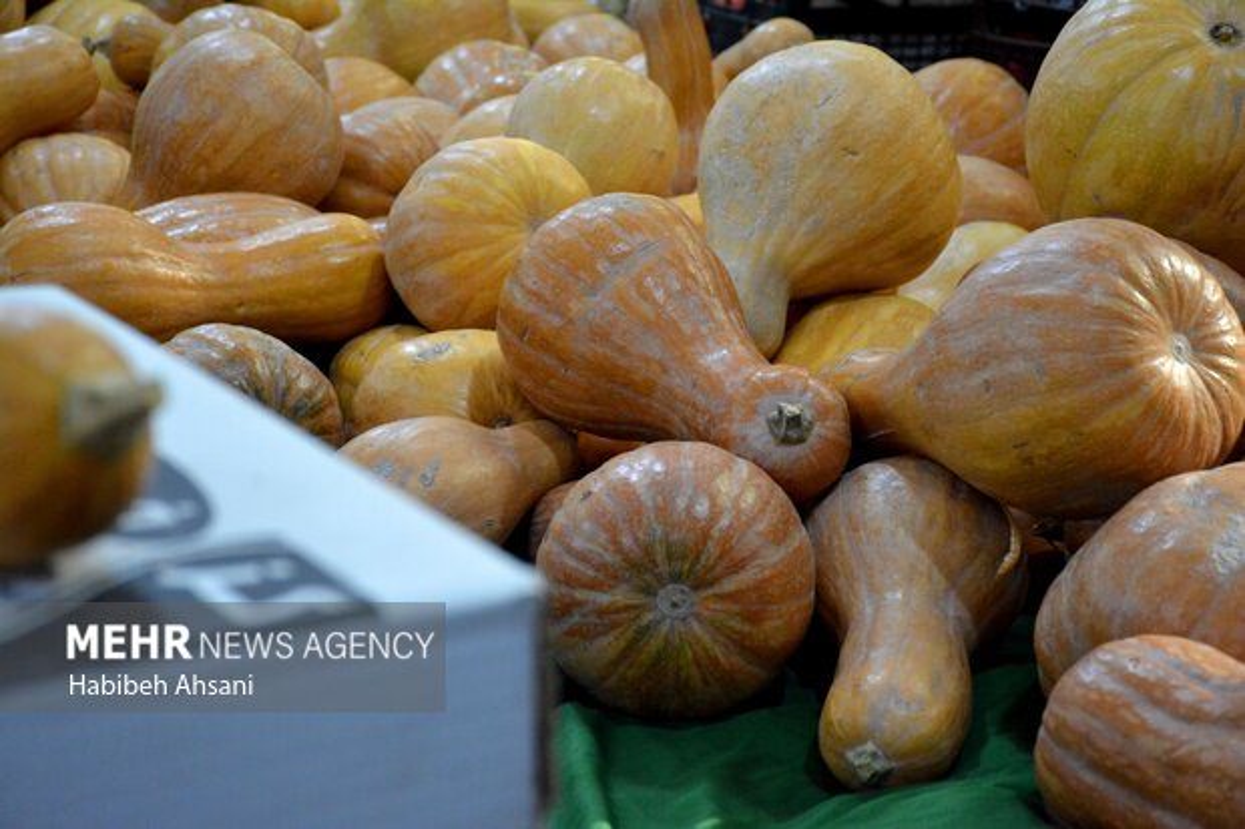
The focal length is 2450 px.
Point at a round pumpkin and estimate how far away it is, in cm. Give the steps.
Position in the image: (675, 581)
Edges: (607, 703), (743, 460)
Apparent size = √((743 − 607)² + (703 − 460)²) = 278 px
True size ≈ 18.7 cm
Depth = focal length × true size ÷ apparent size = 2450 × 18.7 ÷ 278 = 164.8 cm
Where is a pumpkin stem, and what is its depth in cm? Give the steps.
Position in the image: (107, 414)
Edges: (63, 434), (159, 392)
Apparent size = √((159 − 63)² + (434 − 392)²) = 105 px
True size ≈ 4.1 cm
Depth = focal length × true size ÷ apparent size = 2450 × 4.1 ÷ 105 = 95.7 cm
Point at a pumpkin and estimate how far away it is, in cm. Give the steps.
Position in the image: (659, 346)
Edges: (523, 253), (840, 470)
Apparent size = √((840 − 523)² + (470 − 253)²) = 384 px
True size ≈ 28.2 cm
Depth = focal length × true size ÷ apparent size = 2450 × 28.2 ÷ 384 = 179.9 cm
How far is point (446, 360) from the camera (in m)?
1.964
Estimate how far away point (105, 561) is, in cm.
98.3
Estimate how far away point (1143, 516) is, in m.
1.596
